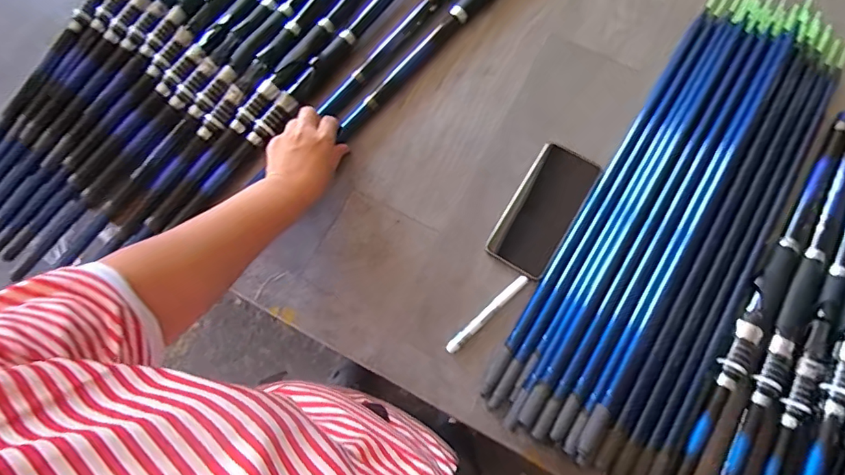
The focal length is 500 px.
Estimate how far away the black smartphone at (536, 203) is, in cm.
59.3
